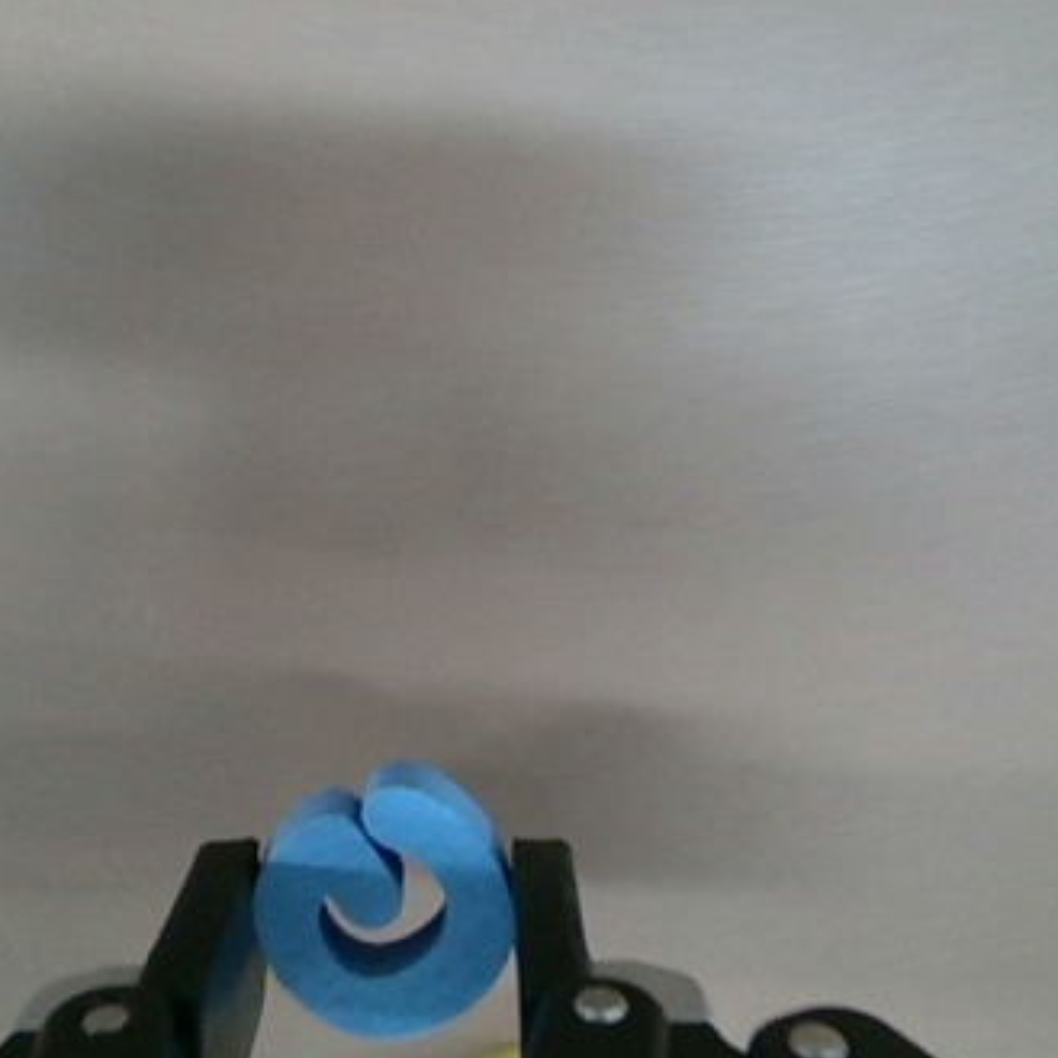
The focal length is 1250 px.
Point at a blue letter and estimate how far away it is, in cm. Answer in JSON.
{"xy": [384, 918], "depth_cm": 14.5}
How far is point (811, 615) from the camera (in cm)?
18.2
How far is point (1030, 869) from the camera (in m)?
0.187
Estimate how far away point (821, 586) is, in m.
0.181
